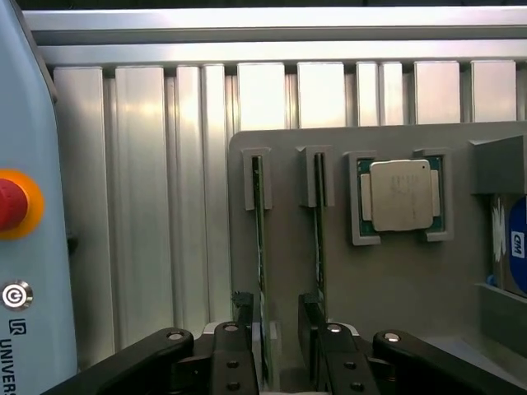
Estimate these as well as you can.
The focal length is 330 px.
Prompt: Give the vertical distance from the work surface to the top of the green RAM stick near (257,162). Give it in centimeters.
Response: Its top is 3.3 centimeters up.

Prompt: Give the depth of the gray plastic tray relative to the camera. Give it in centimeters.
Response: Roughly 21.3 centimeters from the viewpoint.

